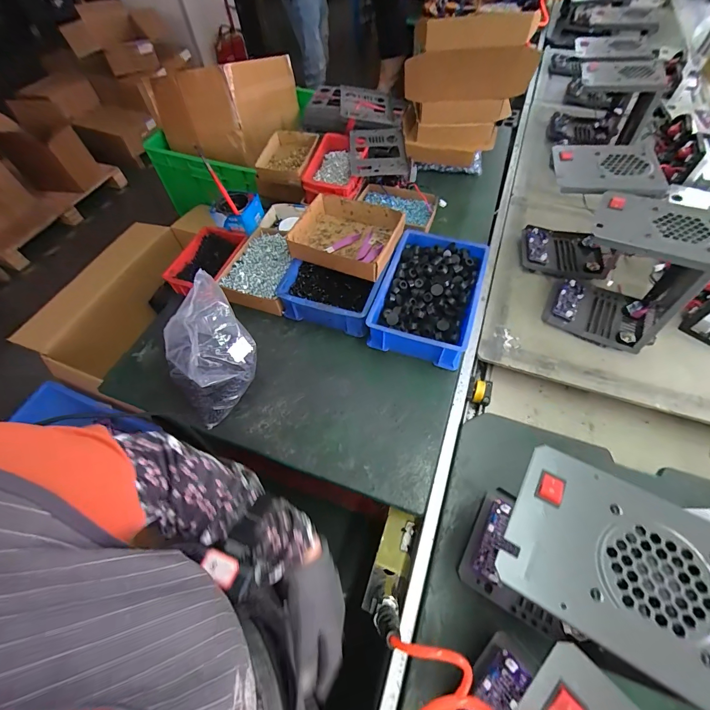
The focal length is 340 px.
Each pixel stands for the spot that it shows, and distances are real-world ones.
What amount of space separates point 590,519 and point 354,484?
35.2 cm

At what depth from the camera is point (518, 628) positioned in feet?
1.537

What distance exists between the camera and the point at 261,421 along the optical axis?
2.160 ft

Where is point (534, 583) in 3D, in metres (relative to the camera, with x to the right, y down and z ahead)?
(0.167, 0.212, 0.316)

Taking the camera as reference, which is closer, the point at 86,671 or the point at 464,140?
the point at 86,671

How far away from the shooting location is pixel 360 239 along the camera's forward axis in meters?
0.793

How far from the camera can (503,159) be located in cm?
114.5

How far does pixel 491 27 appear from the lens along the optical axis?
2.337 feet

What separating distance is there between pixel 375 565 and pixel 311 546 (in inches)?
10.99

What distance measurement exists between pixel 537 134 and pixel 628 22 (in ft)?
1.661

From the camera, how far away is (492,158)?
45.50 inches

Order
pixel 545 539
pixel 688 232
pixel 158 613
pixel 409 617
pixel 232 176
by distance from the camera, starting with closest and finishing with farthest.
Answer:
pixel 158 613 → pixel 545 539 → pixel 409 617 → pixel 688 232 → pixel 232 176

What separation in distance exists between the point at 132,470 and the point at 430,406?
1.628ft

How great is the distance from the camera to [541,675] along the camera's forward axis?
29.1 cm

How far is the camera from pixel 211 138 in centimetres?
121.0

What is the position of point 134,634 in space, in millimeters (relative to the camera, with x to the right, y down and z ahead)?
(-128, 162, 196)

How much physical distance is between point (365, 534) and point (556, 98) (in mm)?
1934

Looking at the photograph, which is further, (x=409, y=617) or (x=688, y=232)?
(x=688, y=232)

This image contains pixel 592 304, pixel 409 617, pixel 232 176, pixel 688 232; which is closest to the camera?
pixel 409 617

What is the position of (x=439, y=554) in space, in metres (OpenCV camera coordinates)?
(0.133, 0.313, 0.533)

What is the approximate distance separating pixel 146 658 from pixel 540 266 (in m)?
0.949

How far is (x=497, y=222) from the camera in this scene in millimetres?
960

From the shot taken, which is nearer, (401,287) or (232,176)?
(401,287)
